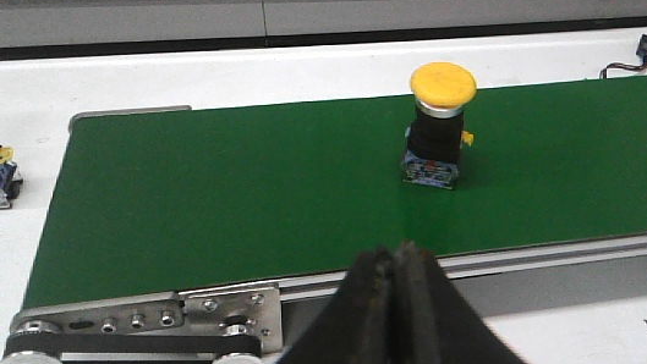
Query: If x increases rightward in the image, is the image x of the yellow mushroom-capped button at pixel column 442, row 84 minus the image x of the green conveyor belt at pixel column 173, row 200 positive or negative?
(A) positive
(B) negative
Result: A
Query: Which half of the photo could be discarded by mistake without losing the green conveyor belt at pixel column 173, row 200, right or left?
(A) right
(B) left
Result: A
